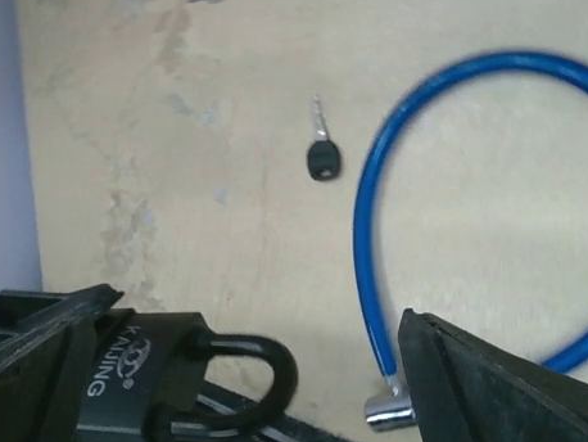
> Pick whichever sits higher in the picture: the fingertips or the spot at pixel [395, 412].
In the picture, the fingertips appear higher than the spot at pixel [395, 412].
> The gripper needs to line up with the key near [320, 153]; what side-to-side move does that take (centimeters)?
The arm's lateral step to align the jaws with the key near [320, 153] is 5 cm to the right.
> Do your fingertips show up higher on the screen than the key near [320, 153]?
No.
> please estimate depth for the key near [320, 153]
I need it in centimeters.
The estimated depth of the key near [320, 153] from the camera is 40 cm.
